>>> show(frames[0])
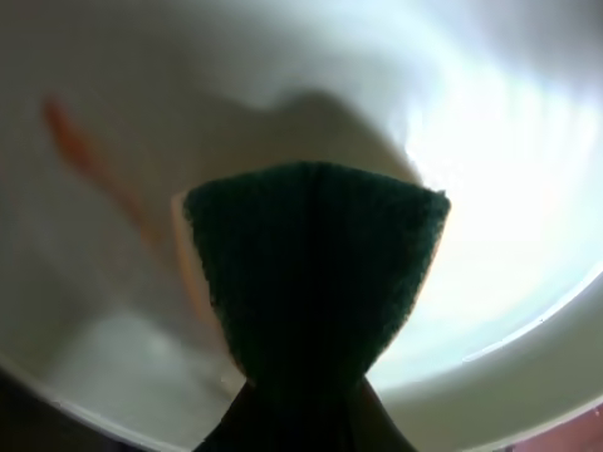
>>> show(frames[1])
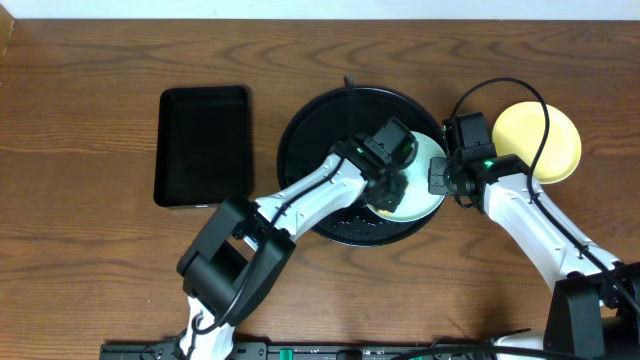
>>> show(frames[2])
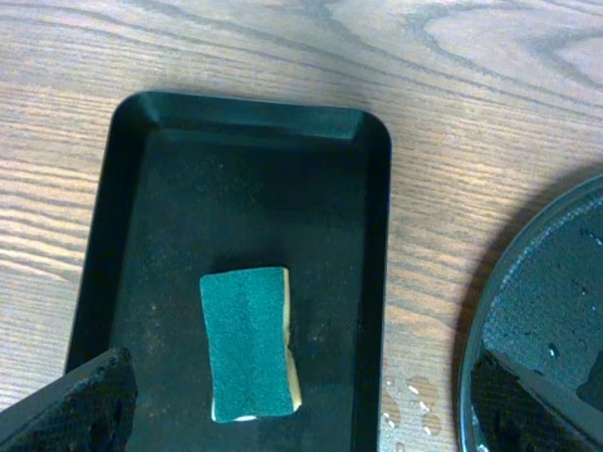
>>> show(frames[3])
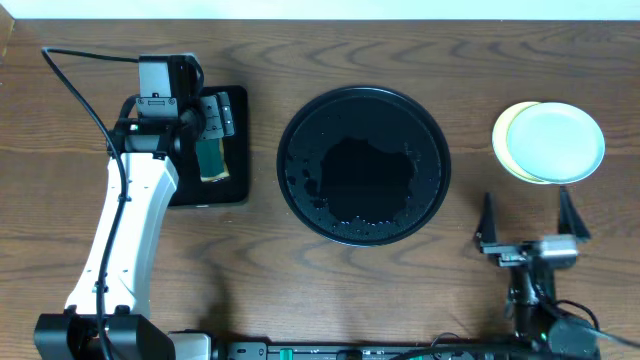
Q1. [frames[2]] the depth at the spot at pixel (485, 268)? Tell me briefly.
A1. Close to 12 inches.

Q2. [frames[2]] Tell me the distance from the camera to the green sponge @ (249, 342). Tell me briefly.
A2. About 10 inches from the camera.

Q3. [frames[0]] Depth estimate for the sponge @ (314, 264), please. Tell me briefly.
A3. About 3 inches.

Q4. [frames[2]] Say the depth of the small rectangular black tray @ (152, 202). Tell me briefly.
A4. It's 12 inches away.

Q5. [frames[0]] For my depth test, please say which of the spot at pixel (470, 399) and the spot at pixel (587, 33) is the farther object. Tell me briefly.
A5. The spot at pixel (470, 399) is farther.

